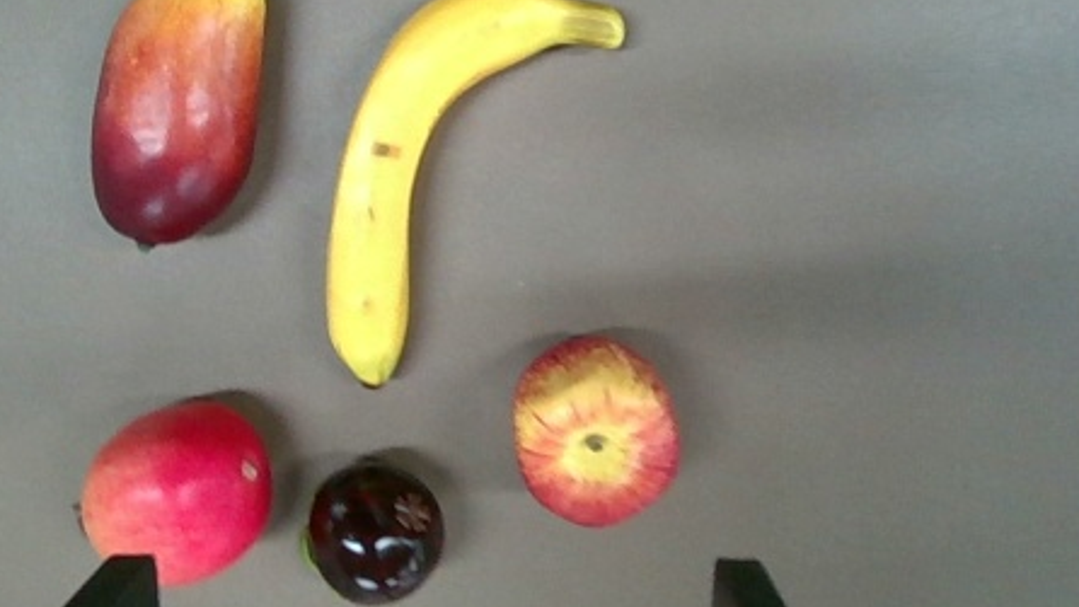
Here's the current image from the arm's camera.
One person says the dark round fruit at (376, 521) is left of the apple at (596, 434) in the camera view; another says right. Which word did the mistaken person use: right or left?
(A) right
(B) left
A
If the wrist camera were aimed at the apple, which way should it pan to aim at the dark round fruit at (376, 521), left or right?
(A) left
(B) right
A
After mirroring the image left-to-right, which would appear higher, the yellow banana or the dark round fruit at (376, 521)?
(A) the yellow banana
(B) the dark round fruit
A
